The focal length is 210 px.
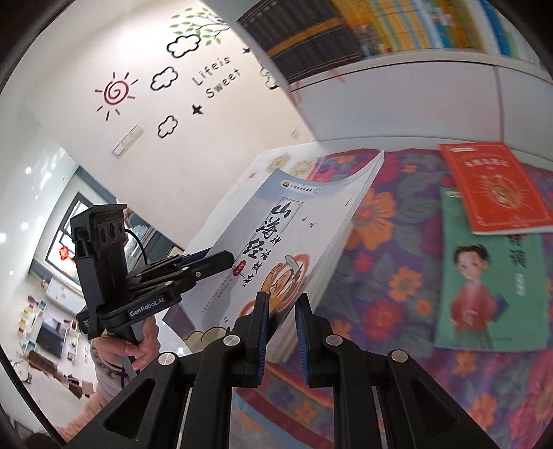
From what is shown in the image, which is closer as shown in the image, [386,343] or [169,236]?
[386,343]

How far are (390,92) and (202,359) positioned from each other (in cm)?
48.7

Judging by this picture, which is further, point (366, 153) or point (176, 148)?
point (176, 148)

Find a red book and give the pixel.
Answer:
[494, 186]

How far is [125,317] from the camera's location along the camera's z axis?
0.133 meters

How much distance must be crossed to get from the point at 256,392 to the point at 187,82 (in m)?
1.822

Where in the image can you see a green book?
[490,283]

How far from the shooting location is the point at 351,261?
28.3 centimetres

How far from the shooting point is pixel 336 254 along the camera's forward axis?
30.0 centimetres

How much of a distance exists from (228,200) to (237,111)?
50.58 inches

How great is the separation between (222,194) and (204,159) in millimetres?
319

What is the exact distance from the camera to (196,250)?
0.596m

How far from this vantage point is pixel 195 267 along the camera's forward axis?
187 millimetres

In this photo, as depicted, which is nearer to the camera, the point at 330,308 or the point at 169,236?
the point at 330,308

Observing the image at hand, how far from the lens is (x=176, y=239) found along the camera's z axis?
1.450 meters

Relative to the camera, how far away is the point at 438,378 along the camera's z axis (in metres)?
0.137

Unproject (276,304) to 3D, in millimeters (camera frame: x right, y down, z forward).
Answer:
(-2, 39, 135)

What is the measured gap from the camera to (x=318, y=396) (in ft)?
0.652

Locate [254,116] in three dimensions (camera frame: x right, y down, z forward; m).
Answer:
(-0.213, -1.110, 1.603)

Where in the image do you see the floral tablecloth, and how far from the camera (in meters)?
(386,262), 0.250 meters
